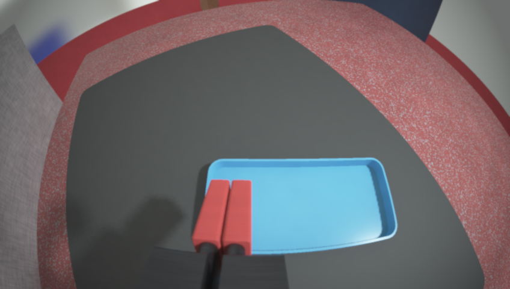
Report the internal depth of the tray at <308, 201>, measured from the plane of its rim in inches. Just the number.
0.5
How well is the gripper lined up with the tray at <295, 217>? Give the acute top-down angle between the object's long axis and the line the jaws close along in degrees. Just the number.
1
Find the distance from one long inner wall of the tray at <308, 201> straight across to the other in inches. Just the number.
2.9
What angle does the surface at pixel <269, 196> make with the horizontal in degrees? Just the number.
0
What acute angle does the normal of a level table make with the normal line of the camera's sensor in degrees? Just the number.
34
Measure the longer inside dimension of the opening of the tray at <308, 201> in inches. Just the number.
6.3
